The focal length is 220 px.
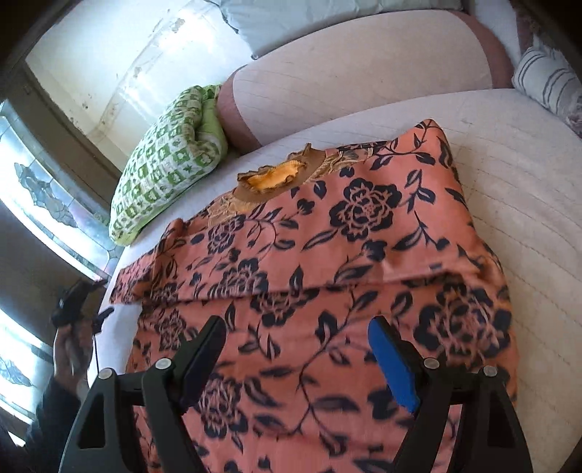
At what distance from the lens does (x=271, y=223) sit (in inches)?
10.55

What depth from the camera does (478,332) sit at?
0.11 meters

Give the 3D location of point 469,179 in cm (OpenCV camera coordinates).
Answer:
(20.0, -8.3, 18.8)

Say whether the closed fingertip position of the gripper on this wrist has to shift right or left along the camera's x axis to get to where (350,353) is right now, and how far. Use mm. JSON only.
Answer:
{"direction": "right", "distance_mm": 40}

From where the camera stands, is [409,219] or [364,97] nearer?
[409,219]

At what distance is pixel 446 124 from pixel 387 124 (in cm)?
10.9

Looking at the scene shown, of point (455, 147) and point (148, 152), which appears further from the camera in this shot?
point (148, 152)

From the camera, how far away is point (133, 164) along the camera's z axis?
493 mm

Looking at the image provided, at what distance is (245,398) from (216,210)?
0.30 m

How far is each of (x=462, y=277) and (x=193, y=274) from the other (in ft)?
1.03

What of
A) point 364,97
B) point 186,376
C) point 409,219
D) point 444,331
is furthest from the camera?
point 364,97

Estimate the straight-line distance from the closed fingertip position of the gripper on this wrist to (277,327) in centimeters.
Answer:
7.3

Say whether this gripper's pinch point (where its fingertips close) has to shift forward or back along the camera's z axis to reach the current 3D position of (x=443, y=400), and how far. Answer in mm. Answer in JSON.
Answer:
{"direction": "back", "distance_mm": 80}

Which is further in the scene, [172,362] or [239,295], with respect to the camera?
[239,295]

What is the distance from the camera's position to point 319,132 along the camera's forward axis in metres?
0.42

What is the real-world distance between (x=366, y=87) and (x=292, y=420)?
567 mm

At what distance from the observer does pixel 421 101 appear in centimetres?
32.2

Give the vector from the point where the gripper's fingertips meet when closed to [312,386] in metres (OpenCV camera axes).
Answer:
(0.013, 0.058, 0.011)

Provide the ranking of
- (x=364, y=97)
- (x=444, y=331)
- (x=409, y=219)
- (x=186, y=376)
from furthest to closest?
1. (x=364, y=97)
2. (x=409, y=219)
3. (x=444, y=331)
4. (x=186, y=376)

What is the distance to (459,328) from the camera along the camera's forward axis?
11.8 centimetres

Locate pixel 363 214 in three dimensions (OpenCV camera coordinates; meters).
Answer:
(0.069, -0.038, 0.208)

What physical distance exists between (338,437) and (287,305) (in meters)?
0.12

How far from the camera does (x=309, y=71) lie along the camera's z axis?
0.39m

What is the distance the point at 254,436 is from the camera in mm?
133

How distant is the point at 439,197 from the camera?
160 mm

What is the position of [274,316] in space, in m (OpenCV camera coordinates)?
(-0.016, 0.058, 0.203)

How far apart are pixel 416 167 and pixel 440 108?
0.834 ft
